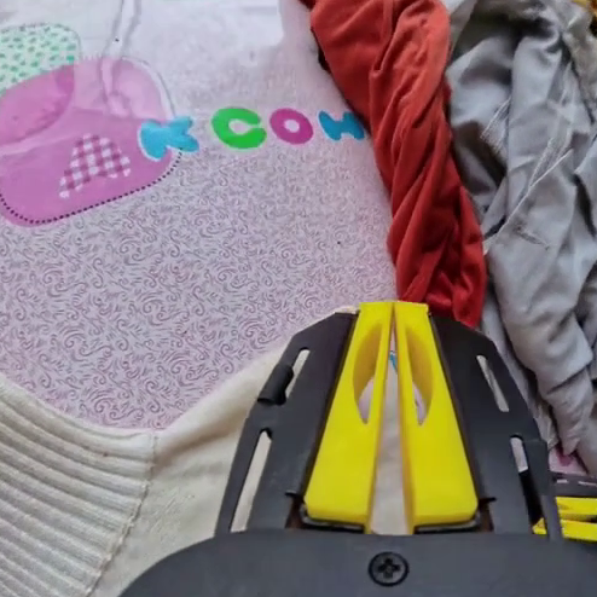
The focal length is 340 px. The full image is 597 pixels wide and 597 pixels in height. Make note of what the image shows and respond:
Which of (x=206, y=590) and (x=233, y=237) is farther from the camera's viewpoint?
(x=233, y=237)

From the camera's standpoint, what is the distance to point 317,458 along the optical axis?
0.238 ft

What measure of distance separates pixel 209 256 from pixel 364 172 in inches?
7.50

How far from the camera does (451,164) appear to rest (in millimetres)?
313

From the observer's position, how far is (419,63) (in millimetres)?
271

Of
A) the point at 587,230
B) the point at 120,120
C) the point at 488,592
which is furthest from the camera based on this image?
the point at 587,230

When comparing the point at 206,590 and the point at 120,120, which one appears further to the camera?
the point at 120,120

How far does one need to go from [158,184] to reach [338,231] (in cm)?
16.3

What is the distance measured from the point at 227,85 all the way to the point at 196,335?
24.1cm

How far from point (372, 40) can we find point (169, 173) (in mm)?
243

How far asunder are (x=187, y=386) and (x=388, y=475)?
0.562 ft

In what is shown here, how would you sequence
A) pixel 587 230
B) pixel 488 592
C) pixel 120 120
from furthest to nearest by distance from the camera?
pixel 587 230
pixel 120 120
pixel 488 592

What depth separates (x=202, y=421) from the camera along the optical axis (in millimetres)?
217

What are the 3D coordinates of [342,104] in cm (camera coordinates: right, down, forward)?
(4.2, -22.5, 35.8)

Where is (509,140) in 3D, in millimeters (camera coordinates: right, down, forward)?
(232, -187, 314)

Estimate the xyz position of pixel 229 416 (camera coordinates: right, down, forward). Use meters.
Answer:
(-0.049, 0.078, 0.224)

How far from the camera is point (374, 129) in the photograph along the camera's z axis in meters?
0.321

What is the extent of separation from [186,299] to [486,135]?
346 millimetres

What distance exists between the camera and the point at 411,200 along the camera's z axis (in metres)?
0.297

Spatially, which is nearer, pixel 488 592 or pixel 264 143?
pixel 488 592

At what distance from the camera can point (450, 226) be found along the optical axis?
0.332 metres

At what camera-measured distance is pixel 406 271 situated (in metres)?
0.314

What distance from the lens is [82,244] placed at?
22.4cm
